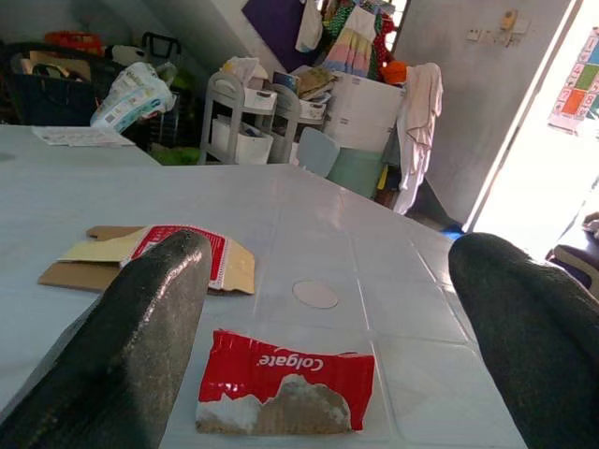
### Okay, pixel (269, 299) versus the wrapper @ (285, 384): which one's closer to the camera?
wrapper @ (285, 384)

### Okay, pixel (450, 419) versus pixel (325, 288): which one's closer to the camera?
pixel (450, 419)

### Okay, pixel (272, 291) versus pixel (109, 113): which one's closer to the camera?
pixel (272, 291)

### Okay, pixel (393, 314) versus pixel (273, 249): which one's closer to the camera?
pixel (393, 314)

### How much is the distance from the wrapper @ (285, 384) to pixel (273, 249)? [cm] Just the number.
23.6

